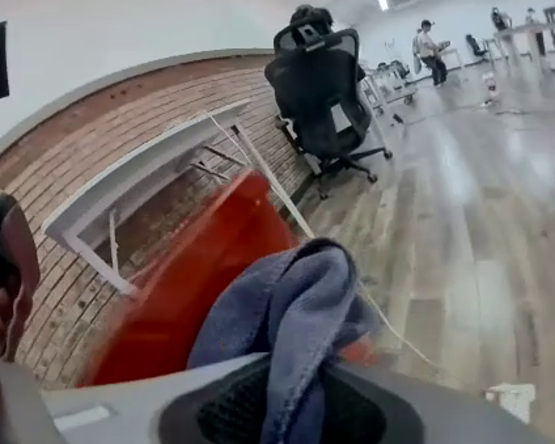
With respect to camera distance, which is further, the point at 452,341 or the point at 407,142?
the point at 407,142

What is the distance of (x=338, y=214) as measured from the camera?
46.05 inches

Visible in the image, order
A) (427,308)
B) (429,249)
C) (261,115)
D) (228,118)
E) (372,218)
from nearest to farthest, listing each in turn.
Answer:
1. (427,308)
2. (429,249)
3. (228,118)
4. (372,218)
5. (261,115)

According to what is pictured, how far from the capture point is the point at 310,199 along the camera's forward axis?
165.4 centimetres

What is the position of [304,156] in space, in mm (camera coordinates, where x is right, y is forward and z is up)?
(265, 2002, 673)

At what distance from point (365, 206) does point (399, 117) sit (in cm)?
164.9

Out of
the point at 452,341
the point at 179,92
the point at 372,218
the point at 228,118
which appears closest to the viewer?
the point at 452,341

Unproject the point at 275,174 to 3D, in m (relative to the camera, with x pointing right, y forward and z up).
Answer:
(-0.019, 1.683, 0.399)

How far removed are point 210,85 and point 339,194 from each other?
1.305 metres

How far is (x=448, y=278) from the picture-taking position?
17.51 inches

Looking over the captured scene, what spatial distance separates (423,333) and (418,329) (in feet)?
0.059

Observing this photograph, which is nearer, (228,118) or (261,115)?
(228,118)

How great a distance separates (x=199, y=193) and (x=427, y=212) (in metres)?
1.221

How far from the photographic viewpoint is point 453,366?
26.6 cm

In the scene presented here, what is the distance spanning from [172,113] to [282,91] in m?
0.715

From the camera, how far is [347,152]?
48.81 inches

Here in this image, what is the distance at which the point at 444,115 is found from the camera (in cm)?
153.3

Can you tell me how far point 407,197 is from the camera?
0.885 metres

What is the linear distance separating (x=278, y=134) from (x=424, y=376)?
6.419 feet

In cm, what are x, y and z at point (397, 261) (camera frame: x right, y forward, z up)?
(42.9, 62.3, -13.0)

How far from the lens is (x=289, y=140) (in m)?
1.471

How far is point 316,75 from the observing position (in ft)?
3.018
